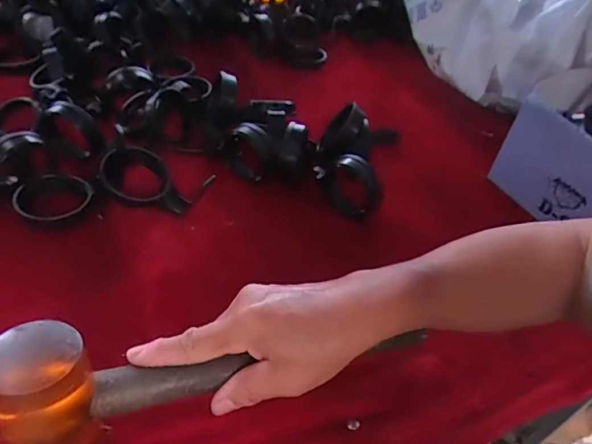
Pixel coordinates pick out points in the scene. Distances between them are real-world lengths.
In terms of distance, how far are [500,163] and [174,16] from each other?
2.356 ft

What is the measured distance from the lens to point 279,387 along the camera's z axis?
28.8 centimetres

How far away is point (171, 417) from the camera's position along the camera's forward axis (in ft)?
1.10

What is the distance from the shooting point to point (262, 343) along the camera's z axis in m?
0.28

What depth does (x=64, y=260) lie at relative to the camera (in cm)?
43.7

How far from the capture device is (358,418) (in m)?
0.35

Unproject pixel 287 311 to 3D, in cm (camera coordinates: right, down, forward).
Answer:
(-0.6, 5.6, 28.5)

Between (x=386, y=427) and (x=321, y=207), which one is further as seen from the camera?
(x=321, y=207)

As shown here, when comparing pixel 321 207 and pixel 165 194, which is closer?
pixel 165 194

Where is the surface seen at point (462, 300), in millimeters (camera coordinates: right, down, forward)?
(119, 56, 325)

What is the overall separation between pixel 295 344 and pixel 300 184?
11.54 inches

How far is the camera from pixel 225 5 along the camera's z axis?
36.84 inches

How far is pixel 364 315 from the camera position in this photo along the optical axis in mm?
290

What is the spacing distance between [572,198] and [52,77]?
70.6 cm

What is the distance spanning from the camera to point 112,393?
281 mm

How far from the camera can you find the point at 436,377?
37.7 cm

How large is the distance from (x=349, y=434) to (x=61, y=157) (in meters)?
0.45

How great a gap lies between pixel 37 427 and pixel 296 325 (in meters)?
0.16

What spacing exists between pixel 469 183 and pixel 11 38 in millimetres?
786

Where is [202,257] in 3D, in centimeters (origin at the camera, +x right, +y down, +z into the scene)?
(-9.3, 3.5, 45.6)

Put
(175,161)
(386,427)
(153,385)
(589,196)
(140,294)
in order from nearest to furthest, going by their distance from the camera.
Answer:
(153,385) → (386,427) → (140,294) → (589,196) → (175,161)

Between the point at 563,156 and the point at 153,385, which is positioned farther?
the point at 563,156

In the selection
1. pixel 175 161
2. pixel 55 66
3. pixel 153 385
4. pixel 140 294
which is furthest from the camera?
pixel 55 66
